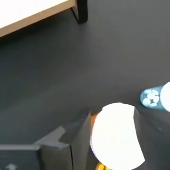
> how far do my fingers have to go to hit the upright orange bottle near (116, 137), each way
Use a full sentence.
The end effector reaches the upright orange bottle near (116, 137) with its fingertips after moving 0.004 metres right, 0.029 metres down and 0.009 metres forward.
